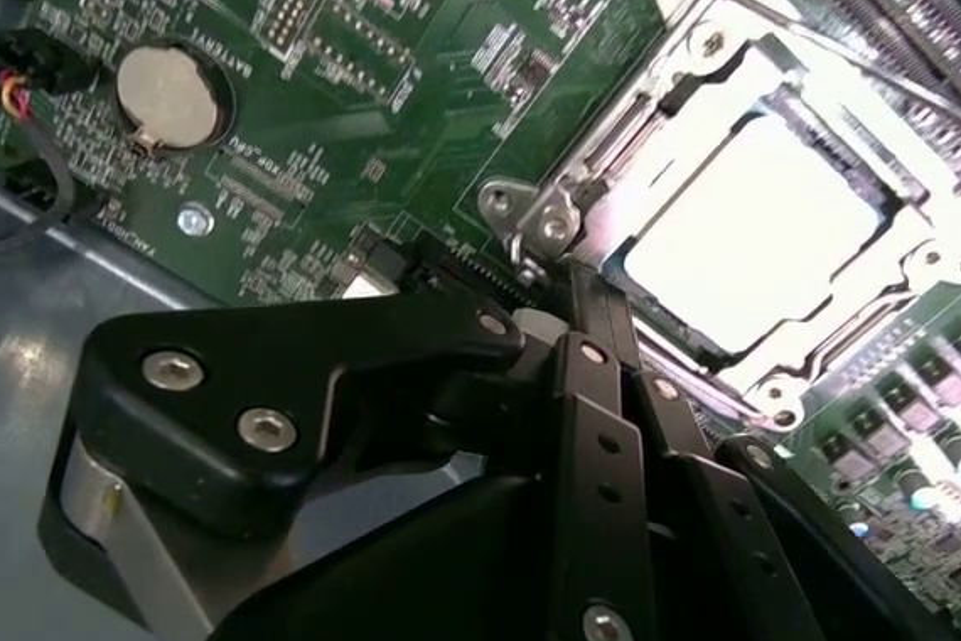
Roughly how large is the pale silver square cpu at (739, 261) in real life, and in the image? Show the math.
True size ≈ 4.4 cm
Edges: (685, 319), (830, 164)
Apparent size = √((830 − 685)² + (319 − 164)²) = 212 px
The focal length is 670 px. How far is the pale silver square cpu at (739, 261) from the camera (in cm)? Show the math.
Depth = focal length × true size ÷ apparent size = 670 × 4.4 ÷ 212 = 13.9 cm
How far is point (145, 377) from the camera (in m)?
0.073
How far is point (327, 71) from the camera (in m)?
0.137
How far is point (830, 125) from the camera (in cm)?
13.5
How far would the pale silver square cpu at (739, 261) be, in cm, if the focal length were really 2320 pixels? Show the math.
Depth = focal length × true size ÷ apparent size = 2320 × 4.4 ÷ 212 = 48.2 cm
